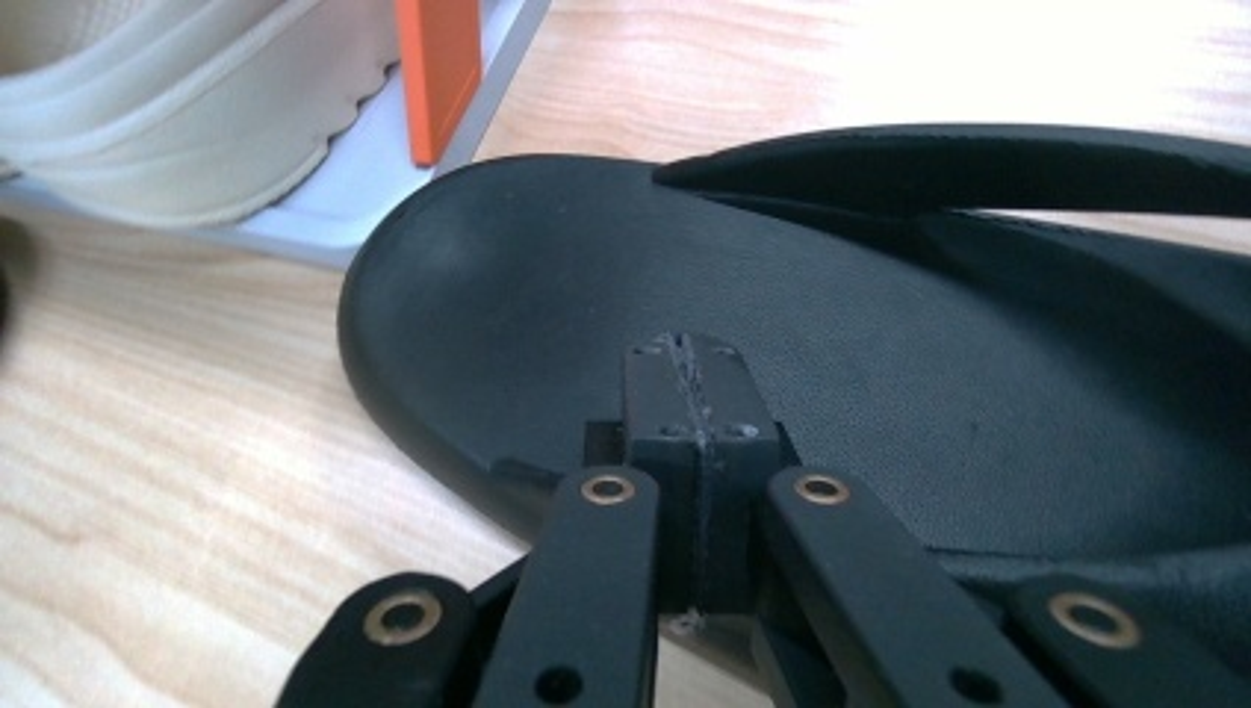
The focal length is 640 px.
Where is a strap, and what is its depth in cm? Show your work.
Position in the image: (898, 169)
Edges: (951, 125), (951, 207)
Apparent span = 207 - 125 = 82 px
Physical span ~ 1.8 cm
Distance = focal length * physical span / apparent span = 640 * 1.8 / 82 = 14.0 cm
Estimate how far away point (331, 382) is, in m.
0.17
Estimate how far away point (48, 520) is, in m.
0.17
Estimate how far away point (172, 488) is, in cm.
16.8
